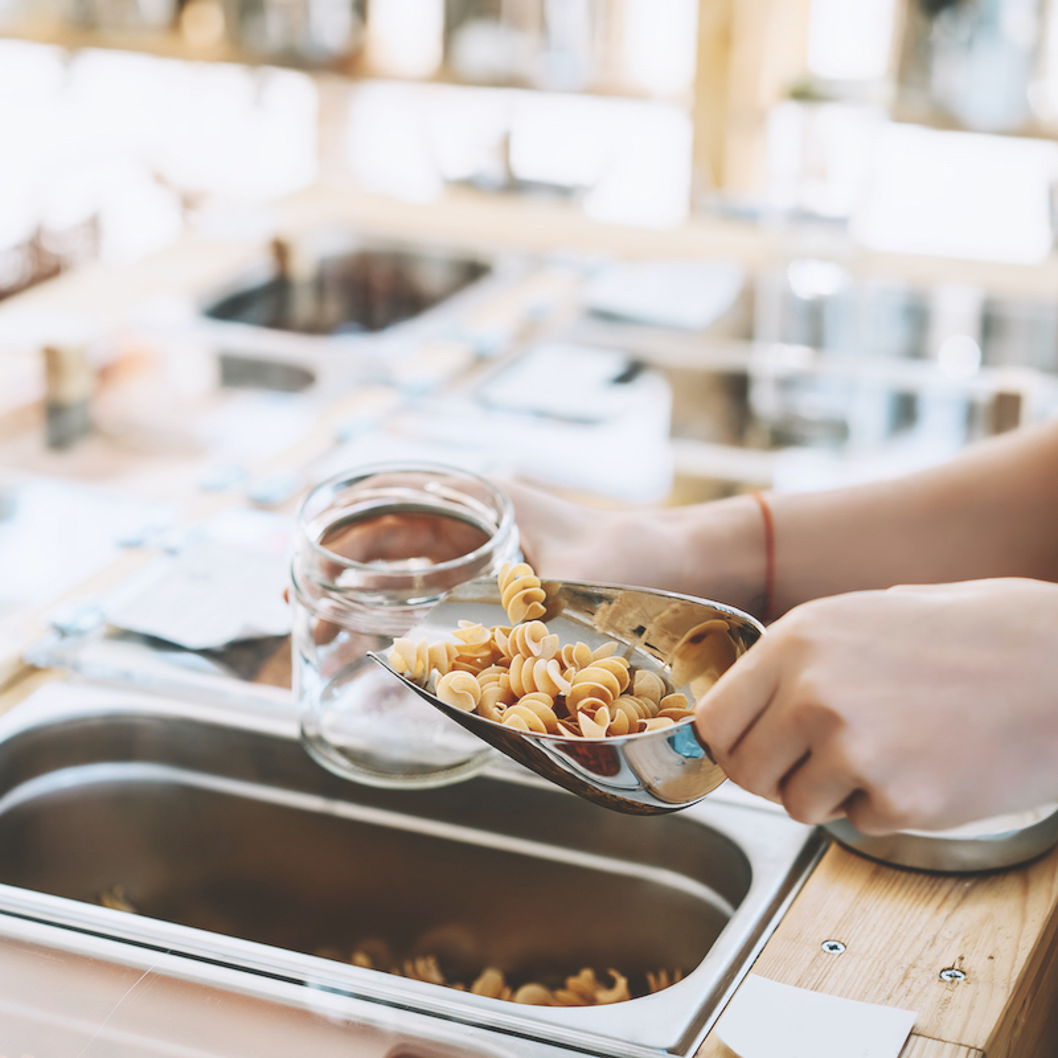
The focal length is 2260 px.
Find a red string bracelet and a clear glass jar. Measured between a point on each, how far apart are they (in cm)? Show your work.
Red string bracelet: at (767, 554), depth ~ 88.1 cm
Clear glass jar: at (376, 603), depth ~ 80.6 cm
Offset in the image plane ~ 15.4 cm
Depth offset = 88.1 - 80.6 = 7.5 cm
Total distance = sqrt(offset in the image plane**2 + depth offset**2) = sqrt(15.4**2 + 7.5**2) = 17.1 cm
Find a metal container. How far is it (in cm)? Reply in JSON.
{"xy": [962, 843], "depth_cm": 76.0}
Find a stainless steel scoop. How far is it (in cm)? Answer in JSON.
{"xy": [646, 644], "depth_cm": 72.9}
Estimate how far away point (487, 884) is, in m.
0.85
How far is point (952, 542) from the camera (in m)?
0.89
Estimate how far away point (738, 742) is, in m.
0.66
